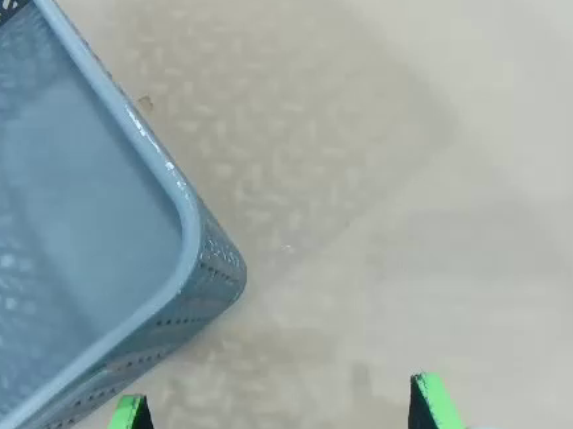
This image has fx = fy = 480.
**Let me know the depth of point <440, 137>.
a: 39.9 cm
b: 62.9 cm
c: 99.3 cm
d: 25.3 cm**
d

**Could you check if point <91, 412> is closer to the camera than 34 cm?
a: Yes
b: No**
a

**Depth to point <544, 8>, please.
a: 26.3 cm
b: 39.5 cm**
a

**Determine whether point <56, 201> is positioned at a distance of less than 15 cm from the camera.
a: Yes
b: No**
b

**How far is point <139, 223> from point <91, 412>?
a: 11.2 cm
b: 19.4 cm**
a

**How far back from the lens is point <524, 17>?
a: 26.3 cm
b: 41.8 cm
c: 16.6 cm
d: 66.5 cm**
a

